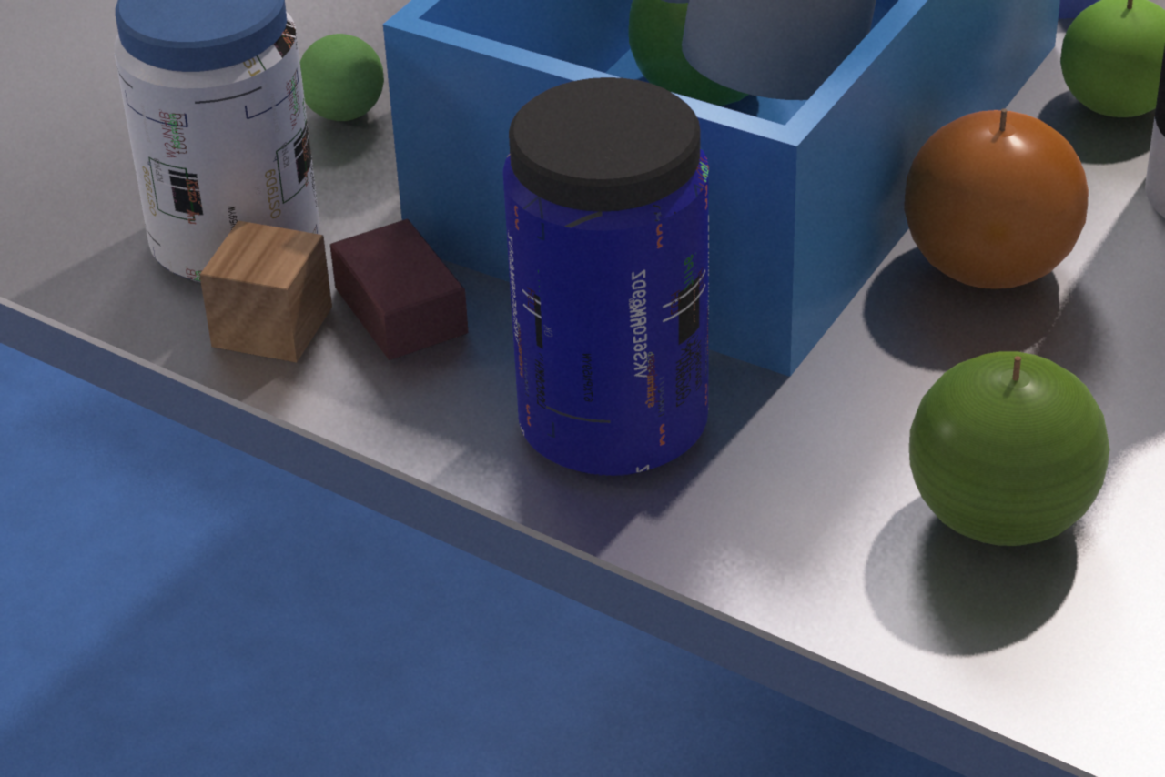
Give an estimate of the distance between the block @ (267, 291) and the ball @ (341, 77). (in centimetres) 17.7 cm.
Tell me how far into the scene the jar @ (609, 274) sits, measured from the camera. (in centimetres) 94.2 cm.
If I'm looking through this camera, how far away is the ball @ (341, 77), in centimetres? 119.5 cm.
How far is the block @ (267, 291) from where the picture was taken, in centimetres? 105.8 cm.
For this image, determine the depth of the point at (885, 285). (in centimetres) 110.9 cm.
Compared with the point at (157, 234), is the point at (987, 427) closer to the camera? True or false? True.
The point at (453, 327) is less than 300 cm from camera, true? True or false? True.
